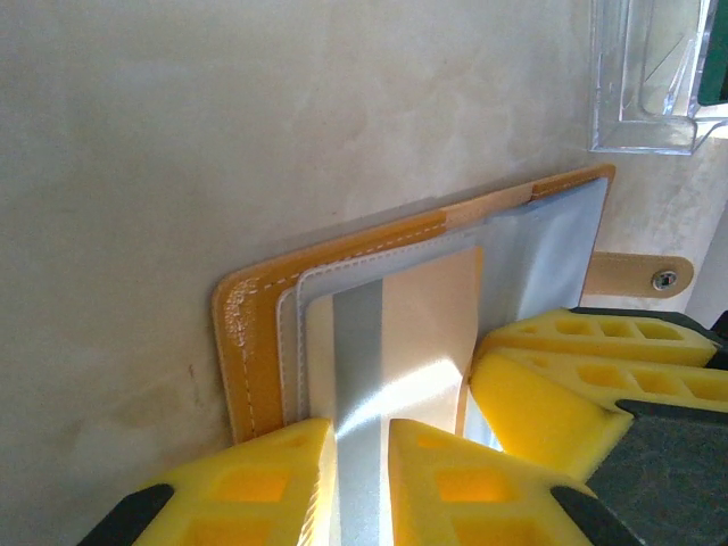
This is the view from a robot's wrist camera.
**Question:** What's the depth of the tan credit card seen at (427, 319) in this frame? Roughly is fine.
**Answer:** approximately 11 centimeters

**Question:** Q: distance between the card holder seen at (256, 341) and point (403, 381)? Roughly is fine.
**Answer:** approximately 5 centimeters

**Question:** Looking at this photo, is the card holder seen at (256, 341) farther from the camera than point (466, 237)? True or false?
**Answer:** false

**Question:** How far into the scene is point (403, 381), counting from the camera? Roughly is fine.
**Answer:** approximately 11 centimeters

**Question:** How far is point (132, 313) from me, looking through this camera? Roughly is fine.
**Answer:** approximately 6 centimeters

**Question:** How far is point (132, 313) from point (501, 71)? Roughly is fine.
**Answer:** approximately 10 centimeters

